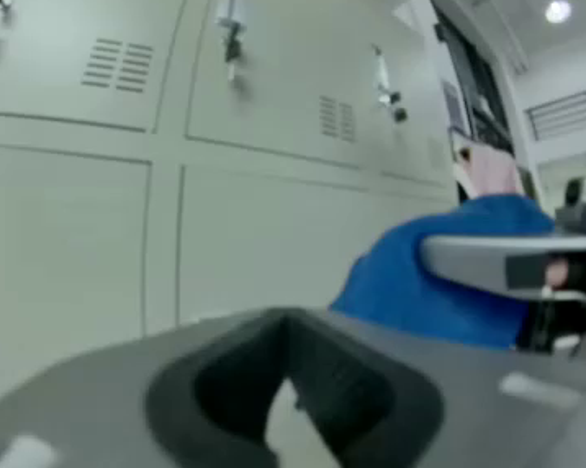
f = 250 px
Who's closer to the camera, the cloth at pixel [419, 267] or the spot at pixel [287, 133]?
cloth at pixel [419, 267]
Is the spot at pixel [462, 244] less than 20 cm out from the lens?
yes
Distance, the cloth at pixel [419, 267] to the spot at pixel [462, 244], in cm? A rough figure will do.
3
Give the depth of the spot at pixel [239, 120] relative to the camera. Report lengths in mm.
252
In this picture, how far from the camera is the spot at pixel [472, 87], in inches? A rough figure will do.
129
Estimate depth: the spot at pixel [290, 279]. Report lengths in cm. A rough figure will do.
28
